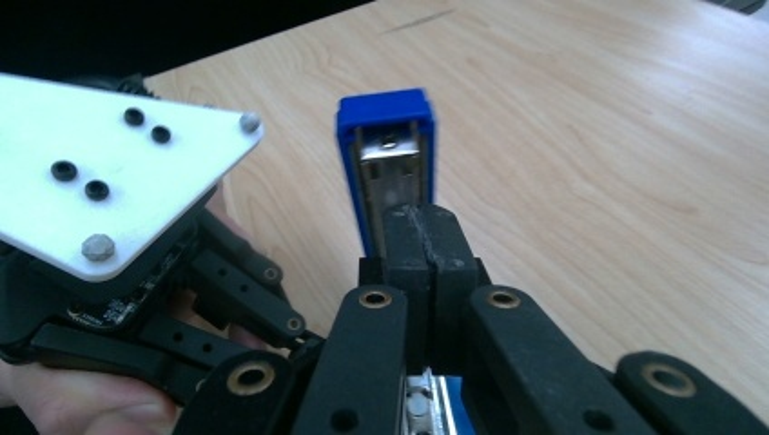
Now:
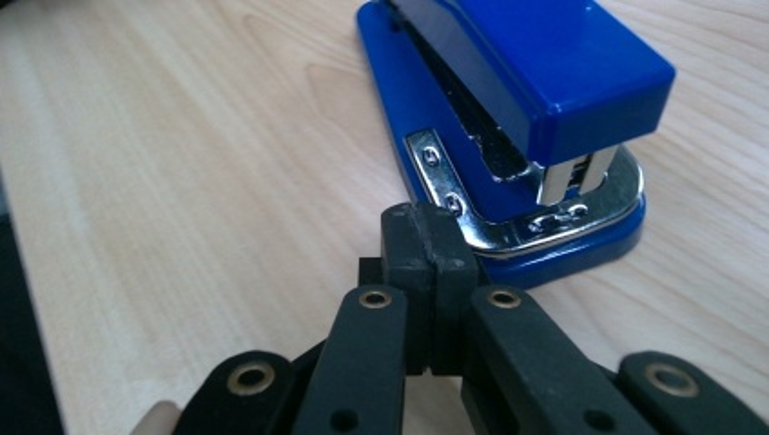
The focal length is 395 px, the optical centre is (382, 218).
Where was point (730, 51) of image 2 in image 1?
hidden
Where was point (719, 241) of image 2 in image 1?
out of view
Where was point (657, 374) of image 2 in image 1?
on the gripper
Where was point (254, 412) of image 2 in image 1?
on the gripper
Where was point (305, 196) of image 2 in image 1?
out of view
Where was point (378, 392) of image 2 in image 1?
on the gripper
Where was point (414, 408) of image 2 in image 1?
out of view
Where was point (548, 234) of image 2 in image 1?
out of view
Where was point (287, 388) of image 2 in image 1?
on the gripper
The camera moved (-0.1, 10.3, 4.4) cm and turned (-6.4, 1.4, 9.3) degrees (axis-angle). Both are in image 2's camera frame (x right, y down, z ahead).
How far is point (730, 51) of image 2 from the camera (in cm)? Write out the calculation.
Match in image 1: hidden, so can't triangulate
Depth by eye ≈ 13.4 cm
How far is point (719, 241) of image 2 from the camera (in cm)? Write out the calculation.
Match in image 1: out of view, so can't triangulate
Depth by eye ≈ 10.2 cm
